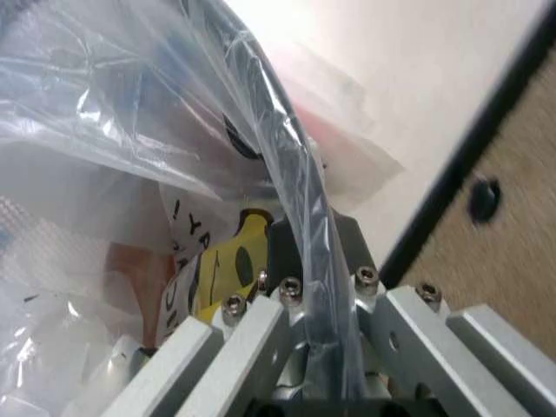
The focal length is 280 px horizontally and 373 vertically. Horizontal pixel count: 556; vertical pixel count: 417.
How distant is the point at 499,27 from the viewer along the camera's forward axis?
1.160ft

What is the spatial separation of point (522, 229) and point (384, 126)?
202mm

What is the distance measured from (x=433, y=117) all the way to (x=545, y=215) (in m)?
0.16

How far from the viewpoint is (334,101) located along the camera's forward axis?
1.005 ft

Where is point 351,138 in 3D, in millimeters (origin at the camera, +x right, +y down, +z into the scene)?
(81, -57, 299)

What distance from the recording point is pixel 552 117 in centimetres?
35.8

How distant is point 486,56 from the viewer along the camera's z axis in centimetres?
36.6

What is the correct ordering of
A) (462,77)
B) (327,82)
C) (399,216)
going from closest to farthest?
(327,82) < (462,77) < (399,216)

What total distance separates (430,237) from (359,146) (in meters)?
0.25

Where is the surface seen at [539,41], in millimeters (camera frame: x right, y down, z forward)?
(348, -167, 367)

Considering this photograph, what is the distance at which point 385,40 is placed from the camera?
0.33 meters

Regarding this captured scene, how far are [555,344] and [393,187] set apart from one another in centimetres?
22.2

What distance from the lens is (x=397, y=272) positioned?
1.604 ft

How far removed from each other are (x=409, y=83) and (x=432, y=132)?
0.07 m

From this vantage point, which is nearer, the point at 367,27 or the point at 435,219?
the point at 367,27

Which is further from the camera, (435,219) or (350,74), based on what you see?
(435,219)

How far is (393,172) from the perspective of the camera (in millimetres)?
330

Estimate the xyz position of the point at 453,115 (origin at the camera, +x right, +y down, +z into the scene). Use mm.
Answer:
(249, -99, 391)

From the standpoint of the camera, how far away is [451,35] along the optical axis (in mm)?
345

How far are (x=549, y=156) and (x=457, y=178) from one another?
104 millimetres

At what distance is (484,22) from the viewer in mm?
347

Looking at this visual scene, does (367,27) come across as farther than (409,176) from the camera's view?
No

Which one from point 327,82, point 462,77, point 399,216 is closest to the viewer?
point 327,82
